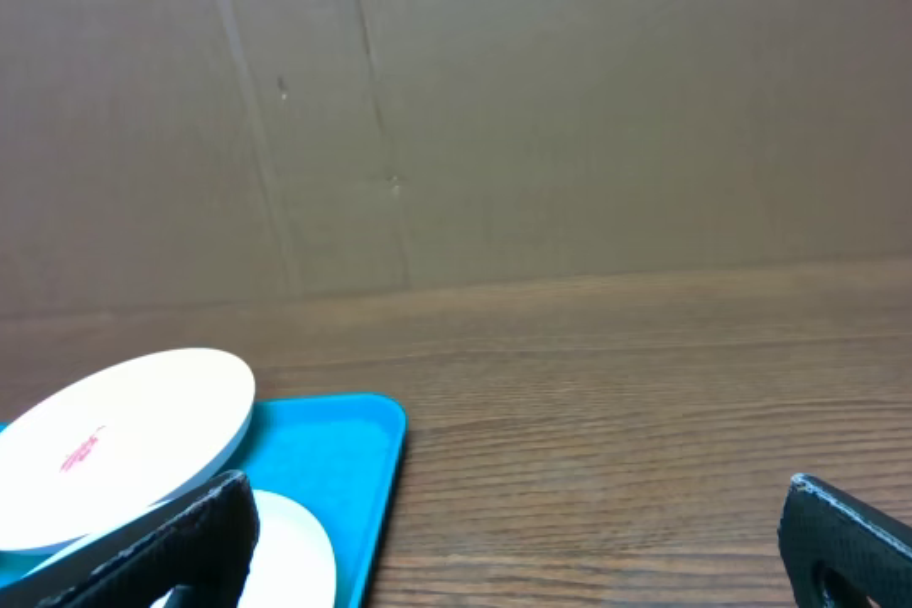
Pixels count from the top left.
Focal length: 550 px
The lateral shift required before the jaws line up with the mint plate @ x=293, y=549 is twelve centimetres left.
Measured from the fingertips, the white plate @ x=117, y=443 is forty-three centimetres away.
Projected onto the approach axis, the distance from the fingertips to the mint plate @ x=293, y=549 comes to fifteen centimetres.
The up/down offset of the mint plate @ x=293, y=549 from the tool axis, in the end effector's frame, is eighteen centimetres down.
